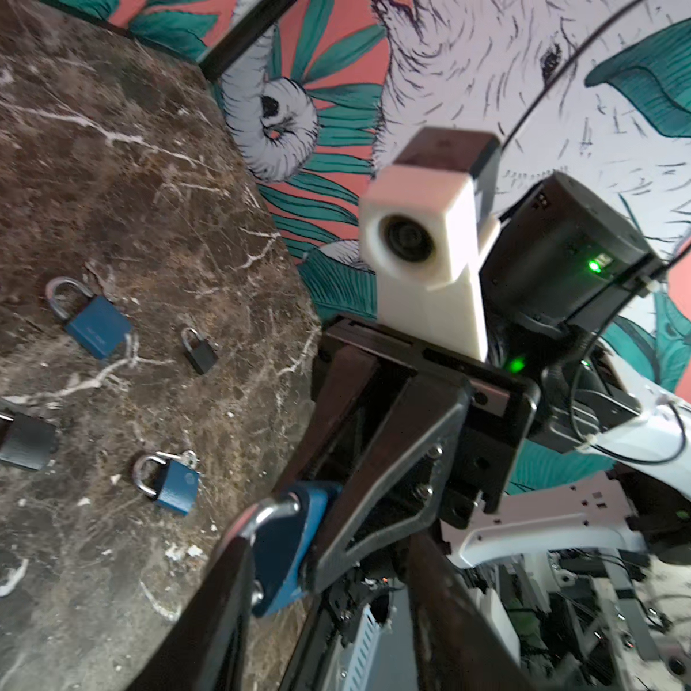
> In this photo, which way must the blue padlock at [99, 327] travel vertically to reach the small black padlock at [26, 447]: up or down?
down
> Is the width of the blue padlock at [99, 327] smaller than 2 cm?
nope
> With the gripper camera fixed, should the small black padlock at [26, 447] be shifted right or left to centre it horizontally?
right
